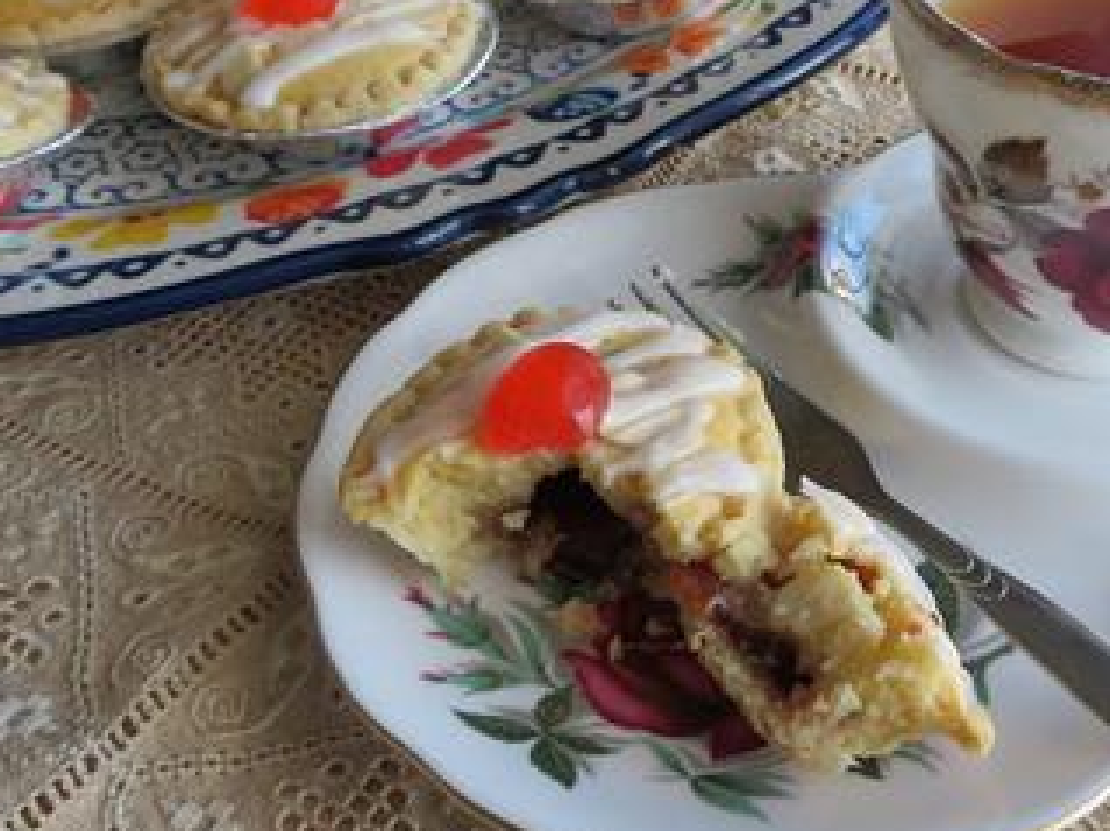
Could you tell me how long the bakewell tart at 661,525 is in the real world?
3.2 inches
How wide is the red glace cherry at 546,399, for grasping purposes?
0.7 inches
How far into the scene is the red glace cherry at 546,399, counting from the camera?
12.1 inches
